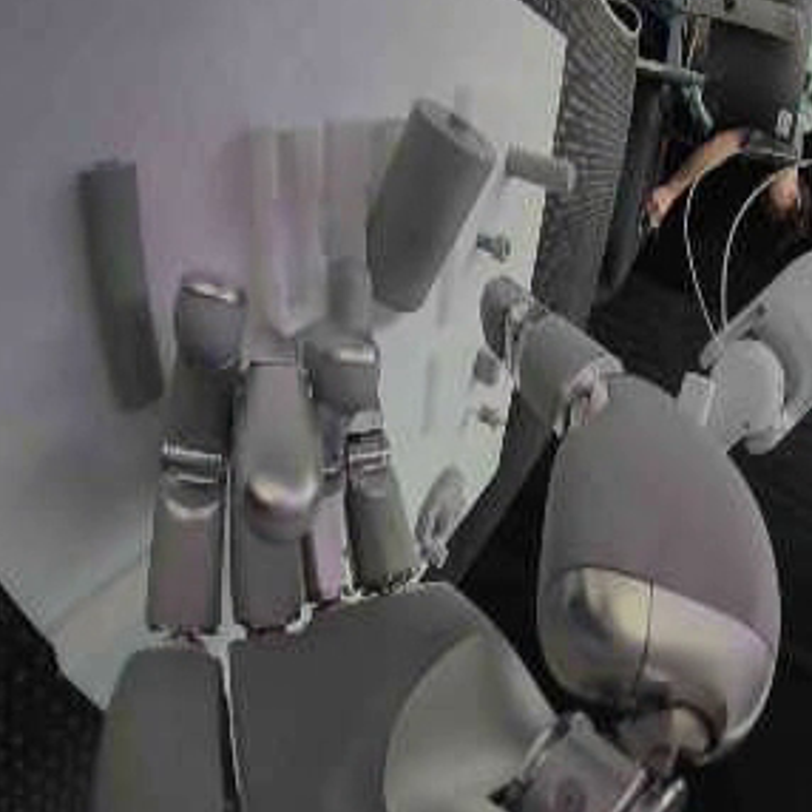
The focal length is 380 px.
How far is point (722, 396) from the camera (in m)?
0.30
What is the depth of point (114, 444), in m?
0.09
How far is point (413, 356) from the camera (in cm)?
21.7
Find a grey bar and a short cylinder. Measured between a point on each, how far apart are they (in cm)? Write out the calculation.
Grey bar: at (114, 282), depth ~ 8.2 cm
Short cylinder: at (430, 200), depth ~ 12.9 cm
Gap in the image plane ~ 9.0 cm
Depth gap = 12.9 - 8.2 = 4.7 cm
Distance = sqrt(gap in the image plane**2 + depth gap**2) = sqrt(9.0**2 + 4.7**2) = 10.2 cm
